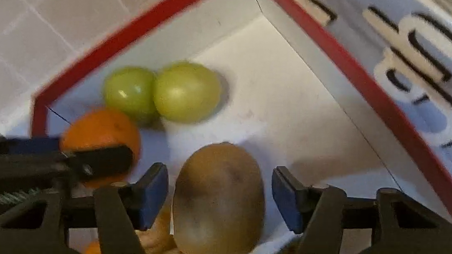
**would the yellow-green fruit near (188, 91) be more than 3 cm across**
Yes

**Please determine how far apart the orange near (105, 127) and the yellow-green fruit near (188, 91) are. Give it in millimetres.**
61 mm

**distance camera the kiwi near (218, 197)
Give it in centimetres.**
11.4 cm

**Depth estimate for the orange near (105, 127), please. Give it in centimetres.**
19.0 cm

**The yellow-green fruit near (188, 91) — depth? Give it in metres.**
0.212 m

